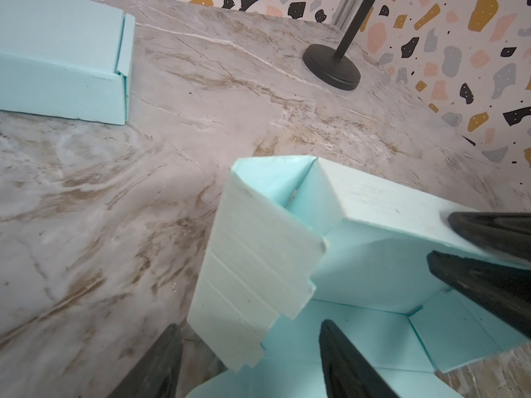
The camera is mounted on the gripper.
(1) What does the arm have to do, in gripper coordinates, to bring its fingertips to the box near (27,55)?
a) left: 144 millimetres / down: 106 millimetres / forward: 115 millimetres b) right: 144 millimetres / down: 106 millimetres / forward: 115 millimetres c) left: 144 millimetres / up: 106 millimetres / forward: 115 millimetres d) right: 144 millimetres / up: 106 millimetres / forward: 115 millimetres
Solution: c)
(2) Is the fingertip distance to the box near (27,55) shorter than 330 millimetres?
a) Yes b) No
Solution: a)
